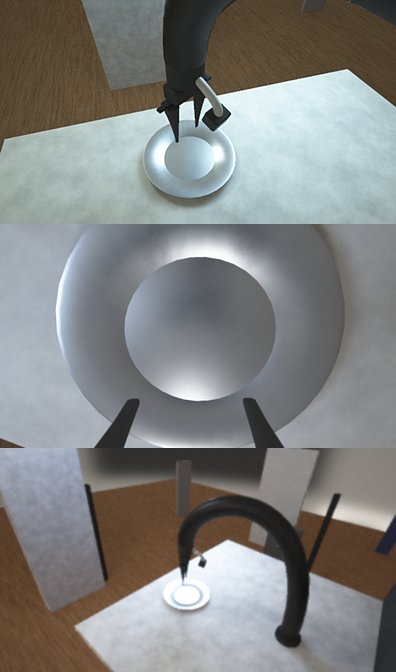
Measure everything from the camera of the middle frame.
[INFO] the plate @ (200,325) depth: 6.7 inches
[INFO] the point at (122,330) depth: 6.7 inches
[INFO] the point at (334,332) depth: 6.2 inches
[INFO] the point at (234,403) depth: 7.4 inches
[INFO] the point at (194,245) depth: 5.9 inches
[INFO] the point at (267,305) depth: 6.5 inches
